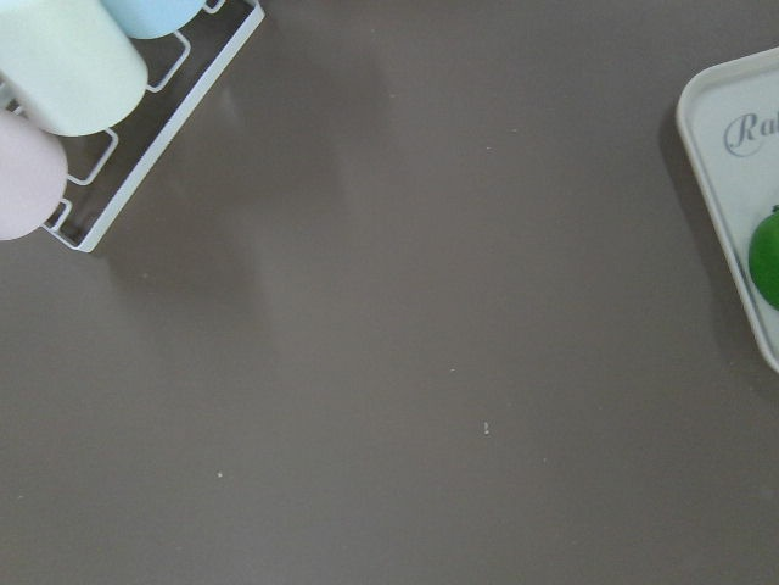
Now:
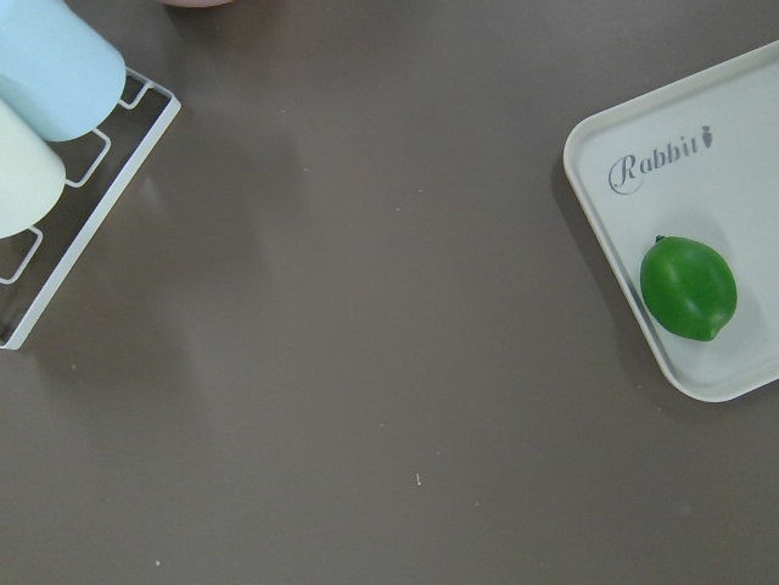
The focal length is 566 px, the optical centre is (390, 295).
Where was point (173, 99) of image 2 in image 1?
[257, 7]
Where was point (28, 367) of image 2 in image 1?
[100, 271]
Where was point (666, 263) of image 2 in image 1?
out of view
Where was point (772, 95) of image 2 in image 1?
out of view
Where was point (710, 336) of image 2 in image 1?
out of view
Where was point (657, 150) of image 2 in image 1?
out of view
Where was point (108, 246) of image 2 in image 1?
[183, 157]
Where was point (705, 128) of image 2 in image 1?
out of view
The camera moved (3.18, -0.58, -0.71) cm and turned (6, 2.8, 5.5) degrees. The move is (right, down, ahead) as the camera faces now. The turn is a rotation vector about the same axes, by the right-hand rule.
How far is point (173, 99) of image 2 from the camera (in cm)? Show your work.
Same point in image 1: (257, 7)
Lens distortion: small
Corrected for the turn = (257, 7) rotated by (-6, -2.8, -5.5) degrees = (211, 89)
Disparity in x = 211 - 173 = 38 px
Pixels from centre = 211 - 390 = -179 px
Depth = (focal length * move right - pixels from centre * move ahead) / disparity = (566 * 3.18 - (-179) * (-0.71)) / 38 = (1799.88 - 127.09) / 38 = 1672.79 / 38 = 44.0 cm
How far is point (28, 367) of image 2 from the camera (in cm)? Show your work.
Same point in image 1: (100, 271)
Lens distortion: small
Corrected for the turn = (100, 271) rotated by (-6, -2.8, -5.5) degrees = (65, 361)
Disparity in x = 65 - 28 = 37 px
Pixels from centre = 65 - 390 = -325 px
Depth = (focal length * move right - pixels from centre * move ahead) / disparity = (566 * 3.18 - (-325) * (-0.71)) / 37 = (1799.88 - 230.75) / 37 = 1569.13 / 37 = 42.4 cm
